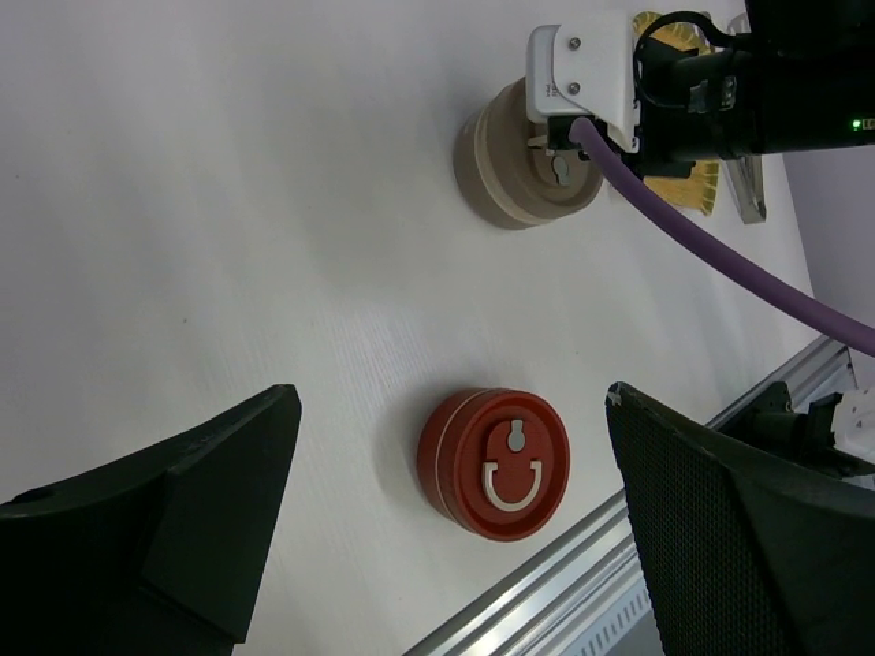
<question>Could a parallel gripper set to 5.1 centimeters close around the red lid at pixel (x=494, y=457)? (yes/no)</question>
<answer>No.</answer>
